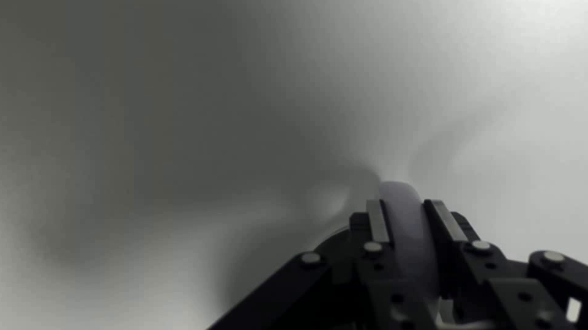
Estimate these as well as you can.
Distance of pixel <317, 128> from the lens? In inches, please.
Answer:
Somewhere near 8.1 inches.
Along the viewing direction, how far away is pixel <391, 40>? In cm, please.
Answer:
18.5 centimetres.
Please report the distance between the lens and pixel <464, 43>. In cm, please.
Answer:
Somewhere near 18.2 centimetres.
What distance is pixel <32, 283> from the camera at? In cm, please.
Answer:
26.1 centimetres or so.
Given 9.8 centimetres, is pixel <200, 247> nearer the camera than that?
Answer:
No.
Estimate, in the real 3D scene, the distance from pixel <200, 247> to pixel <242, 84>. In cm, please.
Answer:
About 9.9 centimetres, straight-line.
